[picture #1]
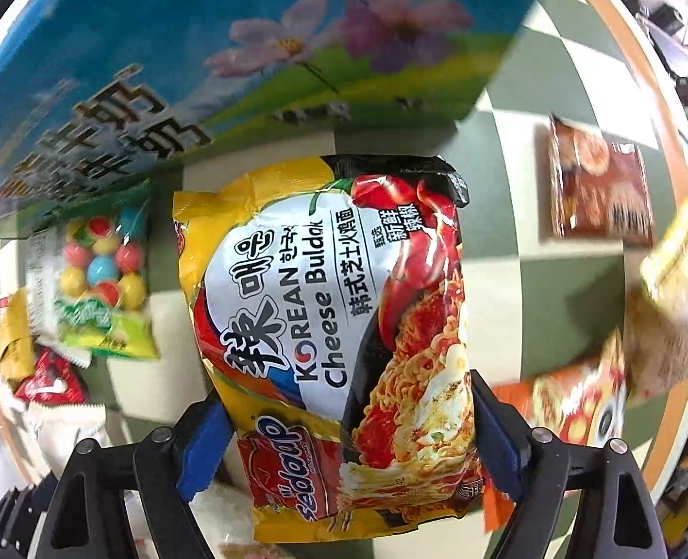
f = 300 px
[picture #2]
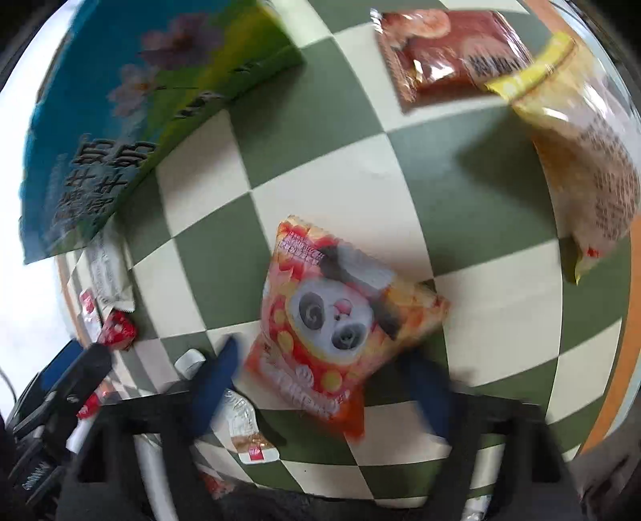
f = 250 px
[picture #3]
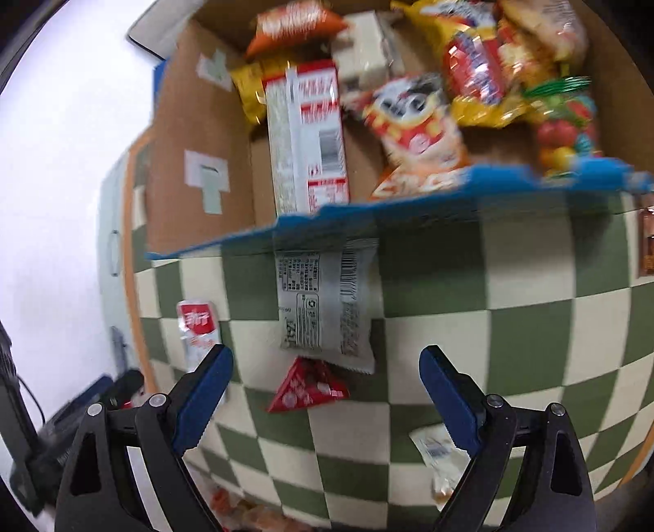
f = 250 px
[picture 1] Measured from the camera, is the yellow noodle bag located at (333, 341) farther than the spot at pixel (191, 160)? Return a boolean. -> false
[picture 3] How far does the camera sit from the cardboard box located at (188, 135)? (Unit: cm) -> 12.5cm
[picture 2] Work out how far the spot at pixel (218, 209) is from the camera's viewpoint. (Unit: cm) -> 12.6cm
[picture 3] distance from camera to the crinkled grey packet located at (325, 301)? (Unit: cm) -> 18.4cm
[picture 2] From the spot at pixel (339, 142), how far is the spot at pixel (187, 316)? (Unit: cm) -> 14.7cm
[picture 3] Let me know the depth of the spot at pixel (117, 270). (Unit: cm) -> 35.5cm
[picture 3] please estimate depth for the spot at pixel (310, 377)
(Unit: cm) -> 19.4cm
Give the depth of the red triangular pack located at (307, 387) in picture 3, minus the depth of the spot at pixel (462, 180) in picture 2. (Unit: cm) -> 10.5cm
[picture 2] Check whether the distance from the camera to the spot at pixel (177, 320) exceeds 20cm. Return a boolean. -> false
